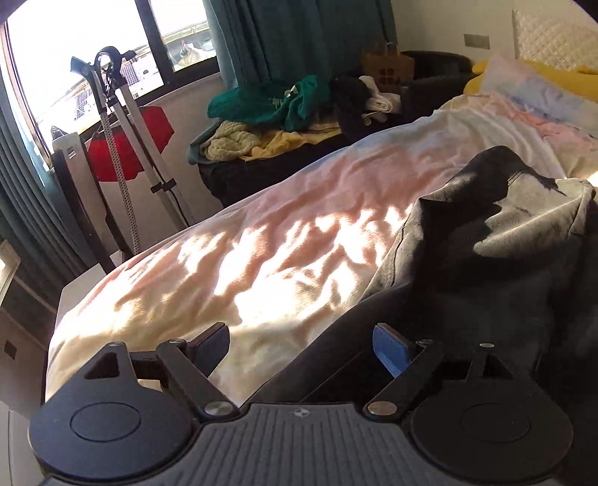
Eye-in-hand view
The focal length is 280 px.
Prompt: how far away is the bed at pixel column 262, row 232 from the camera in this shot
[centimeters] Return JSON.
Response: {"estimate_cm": 38.4}

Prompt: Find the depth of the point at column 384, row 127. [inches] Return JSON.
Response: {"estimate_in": 45.1}

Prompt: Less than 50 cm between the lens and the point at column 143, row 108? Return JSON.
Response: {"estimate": false}

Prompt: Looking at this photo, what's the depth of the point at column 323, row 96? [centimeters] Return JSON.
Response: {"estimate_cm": 106.4}

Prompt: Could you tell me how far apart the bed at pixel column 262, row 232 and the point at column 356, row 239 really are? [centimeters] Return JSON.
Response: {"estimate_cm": 12.9}

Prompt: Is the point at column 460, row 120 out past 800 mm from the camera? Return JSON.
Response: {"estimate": false}

